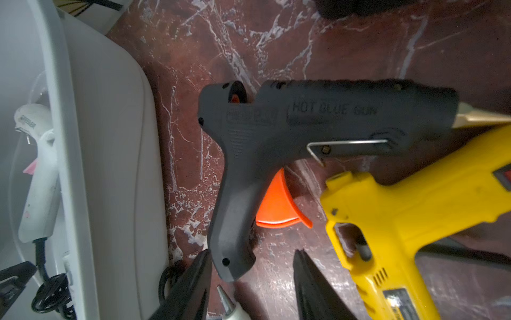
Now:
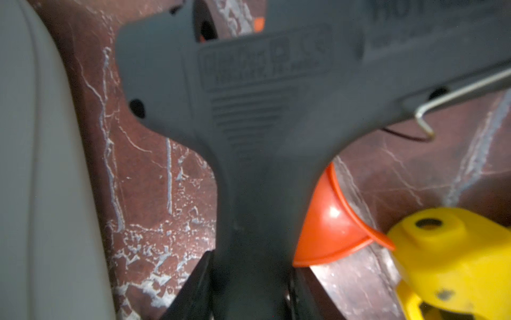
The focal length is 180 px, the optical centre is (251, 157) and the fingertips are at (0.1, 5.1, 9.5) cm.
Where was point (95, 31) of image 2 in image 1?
[169, 78]
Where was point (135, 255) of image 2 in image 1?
[180, 207]
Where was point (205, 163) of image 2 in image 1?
[220, 149]
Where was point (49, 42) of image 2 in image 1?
[148, 84]
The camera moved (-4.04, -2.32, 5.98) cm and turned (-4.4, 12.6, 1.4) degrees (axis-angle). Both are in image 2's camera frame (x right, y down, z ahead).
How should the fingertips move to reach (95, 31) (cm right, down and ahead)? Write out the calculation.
In image 1: (169, 78)
Lens distortion: small
Without the rotation = (169, 78) rotated by (4.4, -12.6, -1.4) degrees = (107, 51)
Shift in y = 51 - 31 = 20 px
Pixels from centre = 51 - 157 = -106 px
Depth = (focal length * move down - pixels from centre * move ahead) / shift = (180 * (-2.32) - (-106) * 5.98) / 20 = (-417.6 - (-633.88)) / 20 = 216.28 / 20 = 10.8 cm
Right of the camera ~ -9.4 cm
Down from the camera ~ -7.1 cm
From the fingertips = (right, down, depth) - fingertips = (-9.4, -7.1, 10.8) - (0.1, 5.1, 9.5) = (-9.5, -12.2, 1.3) cm
Between the fingers? no
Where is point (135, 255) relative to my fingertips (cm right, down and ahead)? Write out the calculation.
In image 1: (180, 207)
Lens distortion: small
Without the rotation = (180, 207) rotated by (4.4, -12.6, -1.4) degrees = (132, 200)
Shift in y = 200 - 255 = -55 px
Pixels from centre = 200 - 157 = 43 px
Depth = (focal length * move down - pixels from centre * move ahead) / shift = (180 * (-2.32) - 43 * 5.98) / (-55) = (-417.6 - 257.14) / (-55) = -674.74 / (-55) = 12.3 cm
Right of the camera ~ -8.0 cm
Down from the camera ~ 6.3 cm
From the fingertips = (right, down, depth) - fingertips = (-8.0, 6.3, 12.3) - (0.1, 5.1, 9.5) = (-8.1, 1.2, 2.8) cm
Between the fingers? no
